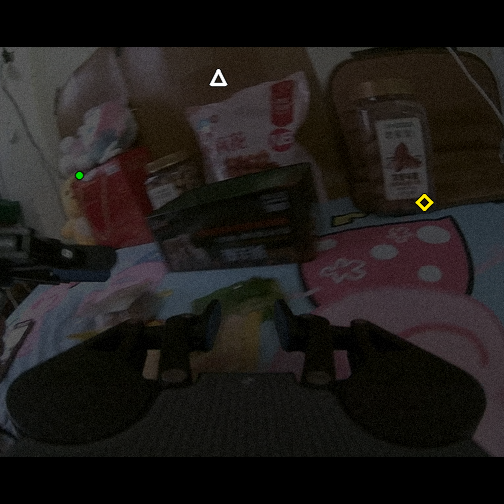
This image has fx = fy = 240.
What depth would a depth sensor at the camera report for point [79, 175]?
0.451 meters
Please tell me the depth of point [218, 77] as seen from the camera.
0.372 meters
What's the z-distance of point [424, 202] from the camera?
0.238 meters
